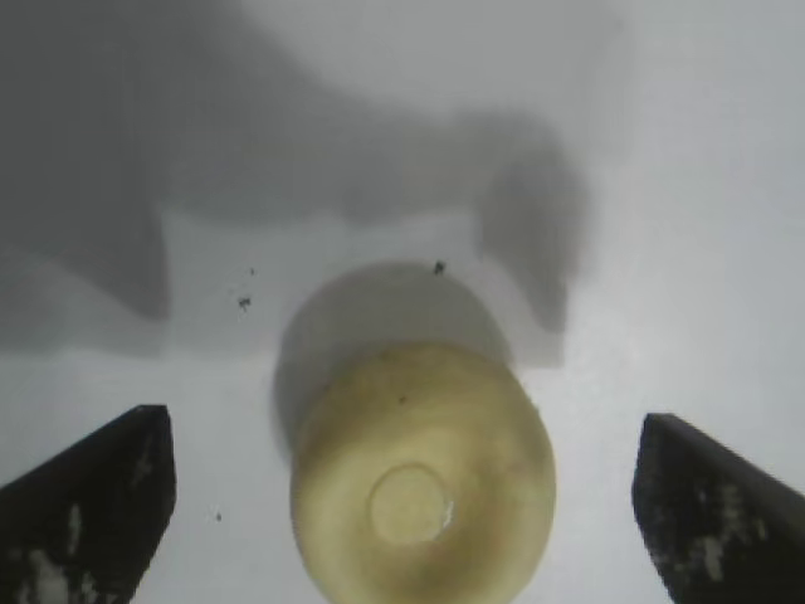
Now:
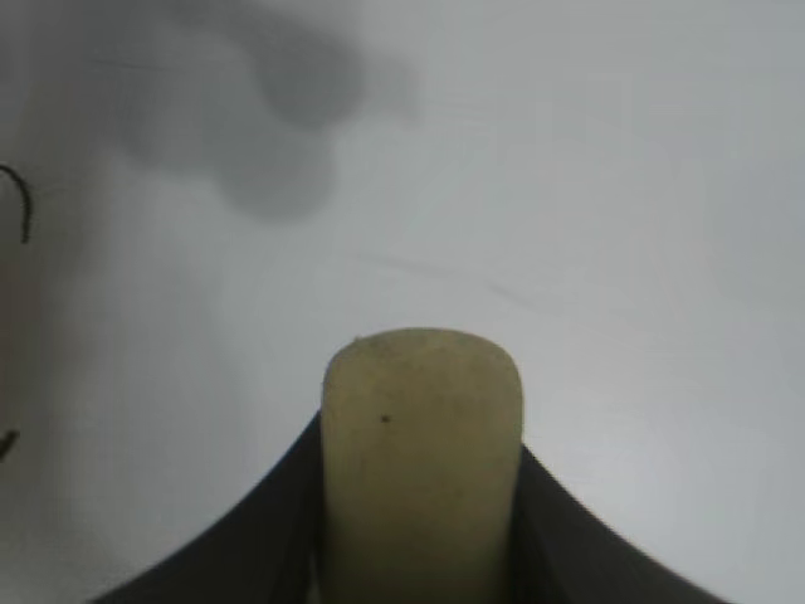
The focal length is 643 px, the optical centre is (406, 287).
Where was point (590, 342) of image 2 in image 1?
[568, 38]
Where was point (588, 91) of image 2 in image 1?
out of view
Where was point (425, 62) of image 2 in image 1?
out of view
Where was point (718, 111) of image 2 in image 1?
out of view
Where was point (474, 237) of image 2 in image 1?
out of view
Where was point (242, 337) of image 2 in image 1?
out of view
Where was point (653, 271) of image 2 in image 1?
out of view
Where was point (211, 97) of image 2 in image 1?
out of view
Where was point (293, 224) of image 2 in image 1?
out of view
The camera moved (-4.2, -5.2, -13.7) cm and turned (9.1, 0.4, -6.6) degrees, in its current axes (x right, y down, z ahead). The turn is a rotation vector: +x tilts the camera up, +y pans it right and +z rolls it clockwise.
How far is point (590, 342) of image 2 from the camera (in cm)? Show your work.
Same point in image 1: (568, 38)
Lens distortion: small
With the camera's turn undone = (568, 38) rotated by (-9.1, -0.4, 6.6) degrees = (577, 168)
Shift in y = 168 - 342 = -174 px
Pixels from centre = 168 - 287 = -119 px
Depth = (focal length * move down - pixels from centre * move ahead) / shift = (643 * (-5.2) - (-119) * (-13.7)) / (-174) = (-3343.6 - 1630.3) / (-174) = -4973.9 / (-174) = 28.6 cm
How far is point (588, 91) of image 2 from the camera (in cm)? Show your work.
Same point in image 1: out of view, so can't triangulate
Depth ~ 28.4 cm
